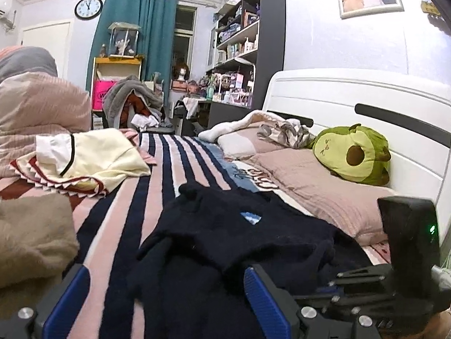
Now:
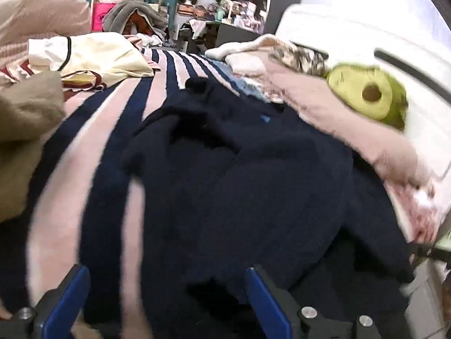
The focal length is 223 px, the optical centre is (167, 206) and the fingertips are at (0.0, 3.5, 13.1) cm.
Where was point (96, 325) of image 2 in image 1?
out of view
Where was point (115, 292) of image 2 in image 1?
out of view
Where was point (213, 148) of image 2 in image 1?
[202, 266]
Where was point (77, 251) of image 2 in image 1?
out of view
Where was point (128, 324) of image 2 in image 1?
out of view
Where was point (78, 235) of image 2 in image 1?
out of view
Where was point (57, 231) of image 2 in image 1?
out of view
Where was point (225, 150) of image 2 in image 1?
[212, 270]
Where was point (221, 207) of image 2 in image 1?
[206, 322]
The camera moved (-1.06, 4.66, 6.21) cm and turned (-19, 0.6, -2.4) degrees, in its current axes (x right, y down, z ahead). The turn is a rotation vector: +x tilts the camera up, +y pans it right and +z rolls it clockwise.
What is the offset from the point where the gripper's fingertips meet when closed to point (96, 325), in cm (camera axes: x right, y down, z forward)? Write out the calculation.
In image 1: out of view, so can't triangulate
Depth by eye ≈ 14.1 cm
Right of the camera ≈ -5.2 cm
Down from the camera ≈ 8.7 cm
Offset = (right, down, depth) − fingertips = (-5.2, 8.7, 14.1) − (0.0, 3.5, 13.1) = (-5.2, 5.2, 1.0) cm
Between the fingers? no
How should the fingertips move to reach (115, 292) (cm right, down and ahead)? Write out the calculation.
In image 1: out of view, so can't triangulate
Depth by eye ≈ 14.1 cm
Right of the camera ≈ -3.6 cm
Down from the camera ≈ 5.9 cm
Offset = (right, down, depth) − fingertips = (-3.6, 5.9, 14.1) − (0.0, 3.5, 13.1) = (-3.6, 2.4, 1.0) cm
Between the fingers? no
